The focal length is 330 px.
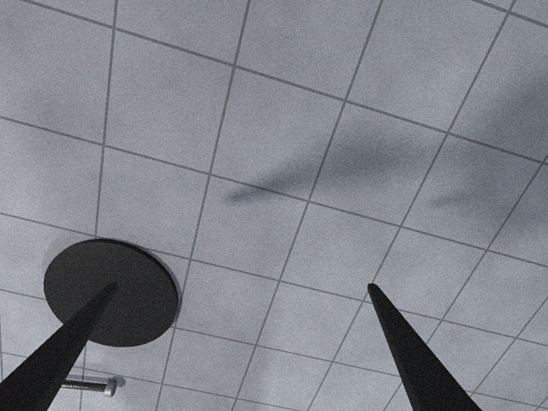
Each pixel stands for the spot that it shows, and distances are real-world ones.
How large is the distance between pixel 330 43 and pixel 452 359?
0.23 m

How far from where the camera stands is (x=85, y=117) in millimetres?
175

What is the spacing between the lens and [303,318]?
0.23 meters

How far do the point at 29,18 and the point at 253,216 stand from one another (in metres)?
0.14

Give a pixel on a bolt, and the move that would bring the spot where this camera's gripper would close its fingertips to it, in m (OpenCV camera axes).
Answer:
(92, 385), offset (-0.121, 0.099, 0.103)

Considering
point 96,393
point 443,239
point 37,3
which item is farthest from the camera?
point 96,393

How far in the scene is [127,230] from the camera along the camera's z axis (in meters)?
0.20

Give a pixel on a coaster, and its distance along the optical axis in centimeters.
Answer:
(134,298), 21.8 centimeters

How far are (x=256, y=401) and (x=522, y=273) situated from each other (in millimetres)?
212

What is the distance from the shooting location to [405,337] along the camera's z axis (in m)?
0.12

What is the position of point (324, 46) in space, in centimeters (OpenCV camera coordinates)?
(2.4, -7.7, 16.2)

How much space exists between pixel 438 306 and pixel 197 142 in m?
0.19

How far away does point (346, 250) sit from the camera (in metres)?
0.21

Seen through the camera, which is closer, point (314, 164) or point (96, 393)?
point (314, 164)

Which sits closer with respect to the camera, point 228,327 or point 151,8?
point 151,8

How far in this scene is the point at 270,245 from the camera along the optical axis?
0.677 ft

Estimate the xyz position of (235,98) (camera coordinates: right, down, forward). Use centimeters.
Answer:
(-2.0, -5.5, 17.1)

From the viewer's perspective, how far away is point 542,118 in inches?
6.91

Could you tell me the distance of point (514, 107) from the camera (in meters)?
0.17
